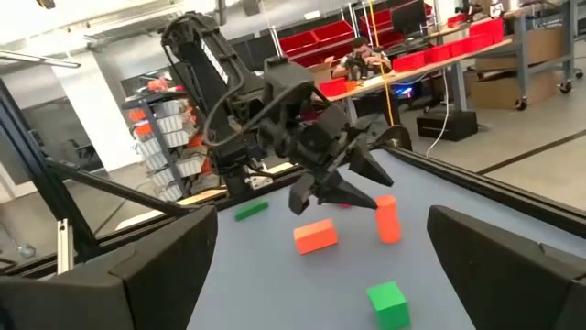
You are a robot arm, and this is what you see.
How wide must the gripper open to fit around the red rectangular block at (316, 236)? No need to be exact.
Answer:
37 millimeters.
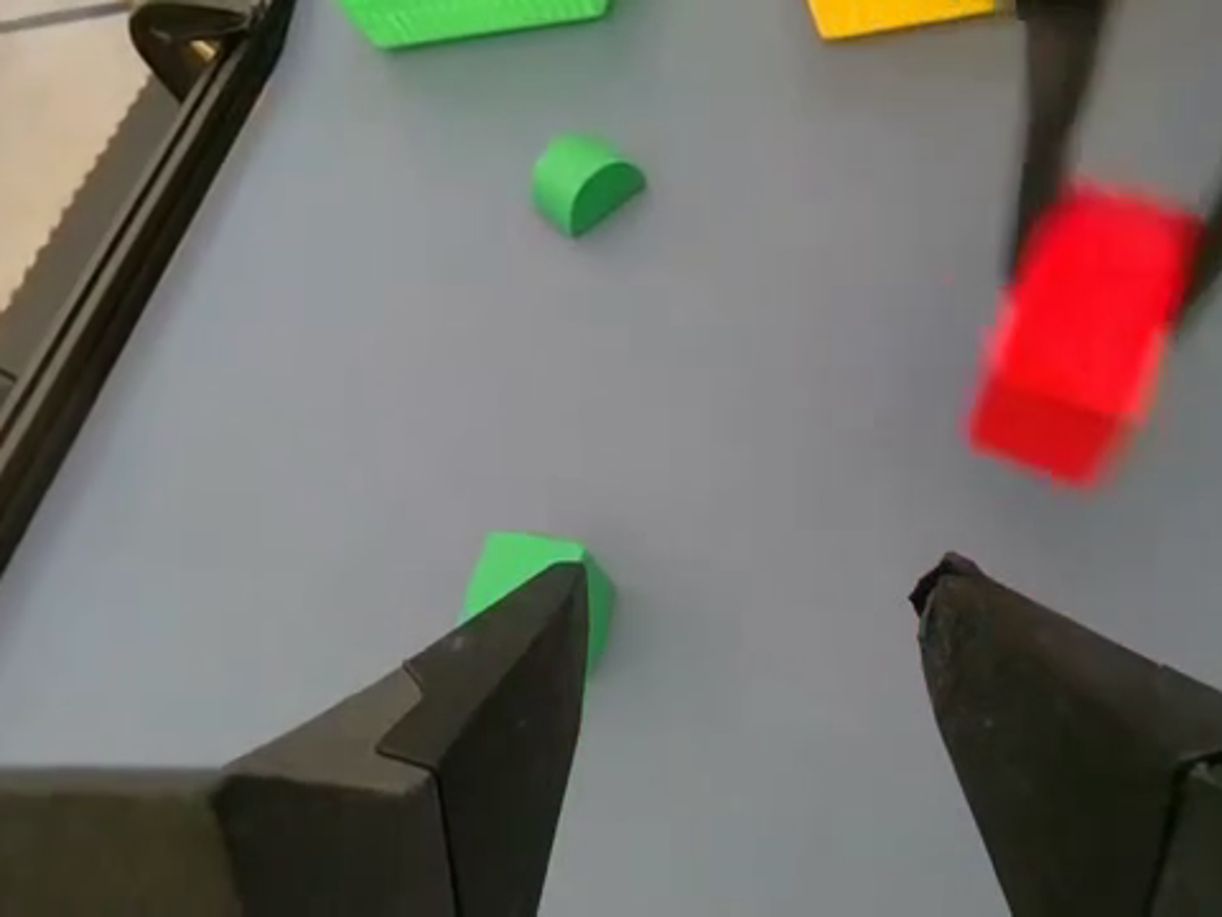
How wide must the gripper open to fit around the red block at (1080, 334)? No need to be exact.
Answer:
30 millimeters.
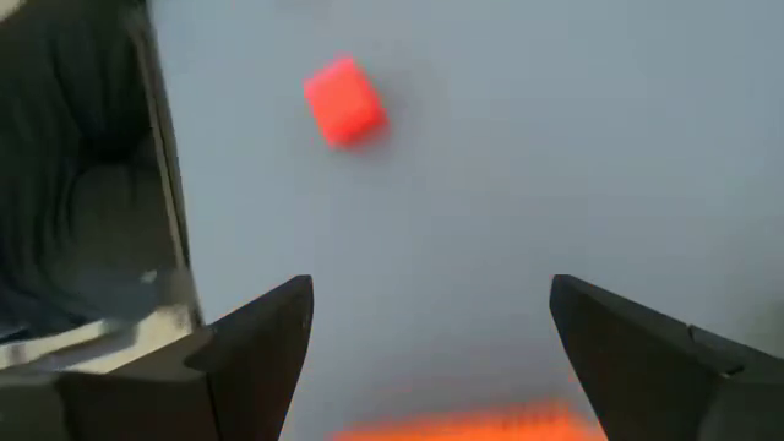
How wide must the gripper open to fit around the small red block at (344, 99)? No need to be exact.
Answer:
34 millimeters.
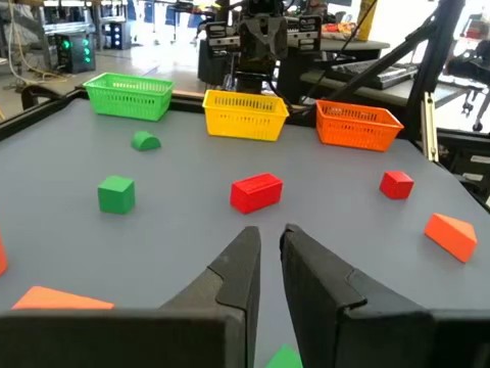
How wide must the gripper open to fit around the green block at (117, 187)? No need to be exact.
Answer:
37 millimeters.
